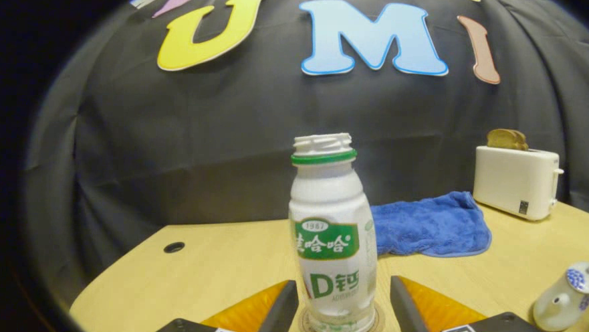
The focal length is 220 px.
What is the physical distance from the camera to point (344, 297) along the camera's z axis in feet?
0.383

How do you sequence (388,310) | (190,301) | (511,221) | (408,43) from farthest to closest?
1. (408,43)
2. (511,221)
3. (190,301)
4. (388,310)

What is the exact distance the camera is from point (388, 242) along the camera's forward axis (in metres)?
0.273

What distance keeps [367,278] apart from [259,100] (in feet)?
1.427

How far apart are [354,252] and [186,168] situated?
1.576ft

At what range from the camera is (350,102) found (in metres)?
0.438

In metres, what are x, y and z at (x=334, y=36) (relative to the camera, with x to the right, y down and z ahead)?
(0.074, -0.357, 0.421)

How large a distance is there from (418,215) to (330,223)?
32.7 centimetres

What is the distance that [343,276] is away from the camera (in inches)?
4.46

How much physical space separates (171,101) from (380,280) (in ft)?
2.010

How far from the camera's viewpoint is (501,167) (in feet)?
1.072

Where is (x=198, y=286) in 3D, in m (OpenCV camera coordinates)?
(-0.164, 0.202, 0.261)

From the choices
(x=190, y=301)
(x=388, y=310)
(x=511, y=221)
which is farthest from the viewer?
(x=511, y=221)

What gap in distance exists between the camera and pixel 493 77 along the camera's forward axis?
38.9 centimetres

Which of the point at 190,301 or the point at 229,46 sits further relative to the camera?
the point at 229,46

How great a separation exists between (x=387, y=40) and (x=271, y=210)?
0.553 metres

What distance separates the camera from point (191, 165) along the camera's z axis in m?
0.479

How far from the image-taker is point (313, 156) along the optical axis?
116mm

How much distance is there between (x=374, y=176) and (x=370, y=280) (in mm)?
360

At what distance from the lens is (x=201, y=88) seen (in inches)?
17.95

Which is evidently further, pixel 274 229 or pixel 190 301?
pixel 274 229

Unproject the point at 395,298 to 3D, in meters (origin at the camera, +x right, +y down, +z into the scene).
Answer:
(0.062, 0.099, 0.103)
